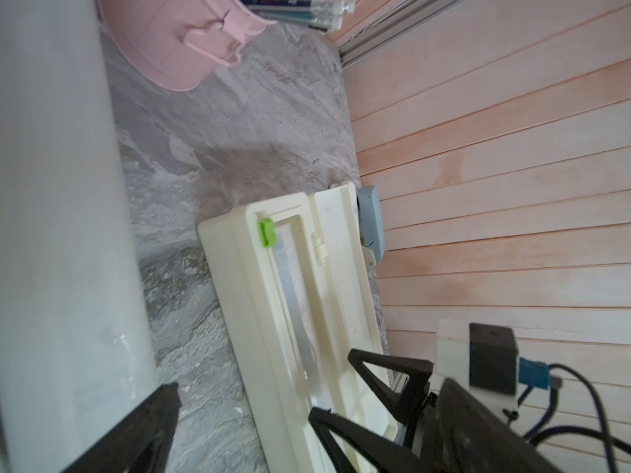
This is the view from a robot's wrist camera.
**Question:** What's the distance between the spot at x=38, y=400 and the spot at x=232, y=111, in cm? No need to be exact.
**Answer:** Around 28 cm

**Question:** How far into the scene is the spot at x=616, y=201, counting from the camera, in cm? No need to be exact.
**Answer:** Around 46 cm

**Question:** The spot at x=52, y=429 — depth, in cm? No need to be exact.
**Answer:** Around 12 cm

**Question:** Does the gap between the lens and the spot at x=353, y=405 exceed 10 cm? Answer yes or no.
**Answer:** Yes

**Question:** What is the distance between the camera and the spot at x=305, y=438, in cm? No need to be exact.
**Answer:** Around 23 cm

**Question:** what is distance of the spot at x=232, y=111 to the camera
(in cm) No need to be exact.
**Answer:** Around 30 cm

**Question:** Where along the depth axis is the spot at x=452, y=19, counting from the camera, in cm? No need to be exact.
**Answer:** Around 52 cm

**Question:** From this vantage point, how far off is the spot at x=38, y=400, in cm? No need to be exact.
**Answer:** Around 12 cm

